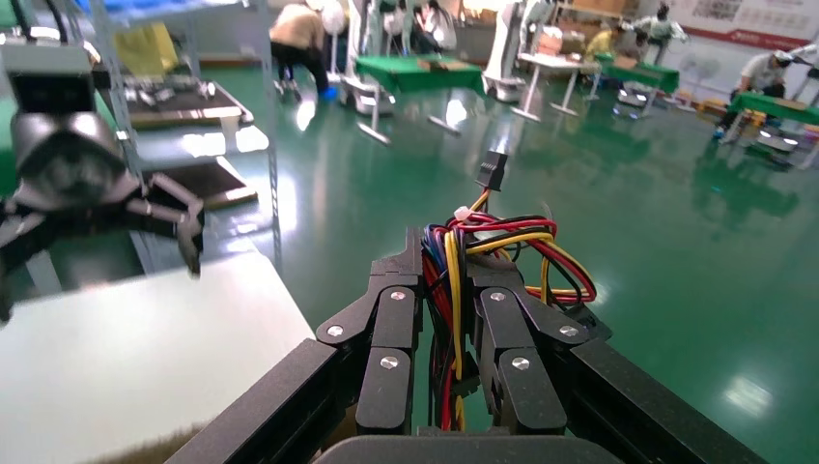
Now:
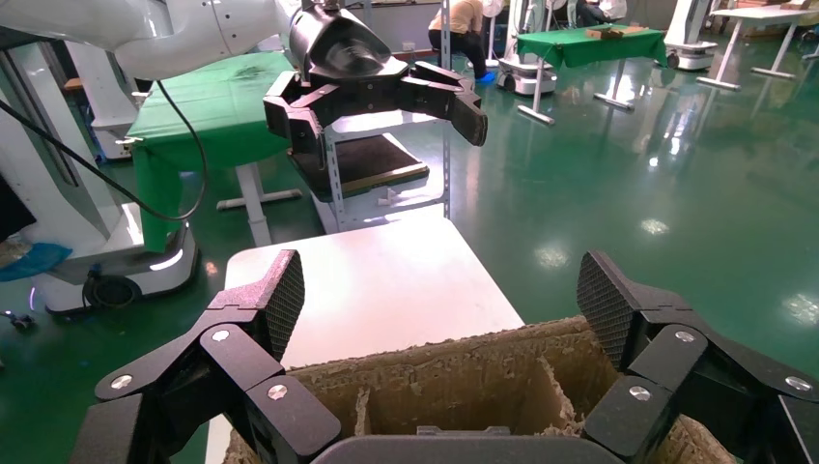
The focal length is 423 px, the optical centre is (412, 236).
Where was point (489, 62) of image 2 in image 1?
[332, 77]
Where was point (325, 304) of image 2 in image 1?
[115, 365]
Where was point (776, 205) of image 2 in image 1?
[564, 221]
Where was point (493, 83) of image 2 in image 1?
[336, 99]
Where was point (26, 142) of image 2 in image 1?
out of view
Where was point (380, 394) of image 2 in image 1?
out of view
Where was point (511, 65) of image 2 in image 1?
[351, 84]
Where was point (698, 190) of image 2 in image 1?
[509, 209]
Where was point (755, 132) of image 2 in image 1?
[551, 159]
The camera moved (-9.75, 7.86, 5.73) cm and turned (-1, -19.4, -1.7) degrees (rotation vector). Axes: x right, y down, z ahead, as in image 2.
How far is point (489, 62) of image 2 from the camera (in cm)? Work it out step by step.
Same point in image 1: (332, 77)
Lens distortion: small
Without the rotation = (332, 77) rotated by (1, 19.4, 1.7) degrees = (481, 69)
Parallax in x = 481 − 489 = -8 px, too small to triangulate
Depth ≈ 531.8 cm
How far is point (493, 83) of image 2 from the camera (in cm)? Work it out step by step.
Same point in image 1: (336, 99)
Lens distortion: small
Without the rotation = (336, 99) rotated by (1, 19.4, 1.7) degrees = (485, 91)
Parallax in x = 485 − 493 = -8 px, too small to triangulate
Depth ≈ 508.1 cm
